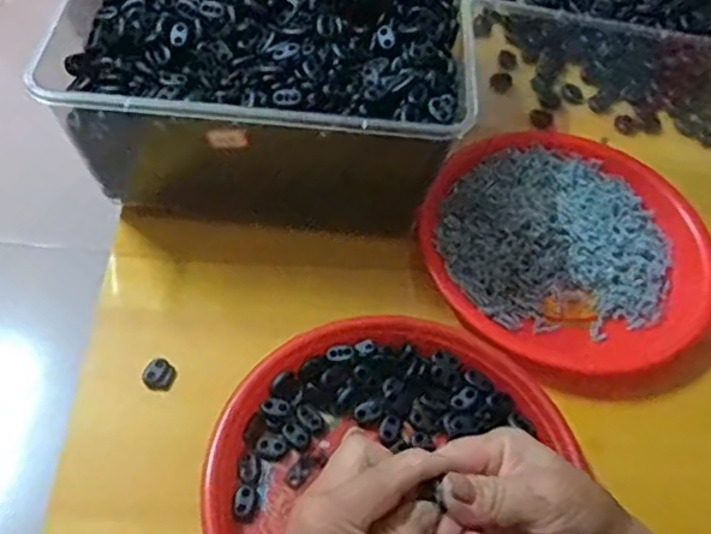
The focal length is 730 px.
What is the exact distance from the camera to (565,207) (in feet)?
2.00

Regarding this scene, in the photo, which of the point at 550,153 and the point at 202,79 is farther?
the point at 550,153

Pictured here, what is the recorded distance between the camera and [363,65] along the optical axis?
0.53 metres

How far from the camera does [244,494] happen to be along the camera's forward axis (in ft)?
1.52

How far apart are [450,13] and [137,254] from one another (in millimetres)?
305

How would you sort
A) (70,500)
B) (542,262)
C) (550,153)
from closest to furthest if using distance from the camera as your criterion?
(70,500) < (542,262) < (550,153)

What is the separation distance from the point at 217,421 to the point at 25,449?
73.1 centimetres

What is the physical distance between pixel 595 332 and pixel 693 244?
0.13m

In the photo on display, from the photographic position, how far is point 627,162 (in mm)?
651

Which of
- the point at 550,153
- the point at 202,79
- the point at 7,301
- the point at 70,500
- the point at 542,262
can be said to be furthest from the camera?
the point at 7,301

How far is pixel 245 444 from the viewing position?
47.8cm

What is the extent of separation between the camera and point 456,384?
0.51m

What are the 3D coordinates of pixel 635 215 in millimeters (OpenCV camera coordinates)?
(236, -43, 626)

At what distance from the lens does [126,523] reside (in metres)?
0.45

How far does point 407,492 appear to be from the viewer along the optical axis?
36.6 cm

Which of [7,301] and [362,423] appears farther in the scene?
[7,301]

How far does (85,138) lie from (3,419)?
0.76 metres

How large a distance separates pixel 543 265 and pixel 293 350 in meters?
0.21

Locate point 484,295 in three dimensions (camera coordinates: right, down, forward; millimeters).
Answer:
(98, 21, 560)

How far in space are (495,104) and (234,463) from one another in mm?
417

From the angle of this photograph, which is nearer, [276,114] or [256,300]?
[276,114]

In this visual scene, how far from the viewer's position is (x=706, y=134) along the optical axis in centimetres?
70.8

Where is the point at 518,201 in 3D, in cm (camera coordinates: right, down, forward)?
(13.2, -5.3, 60.2)
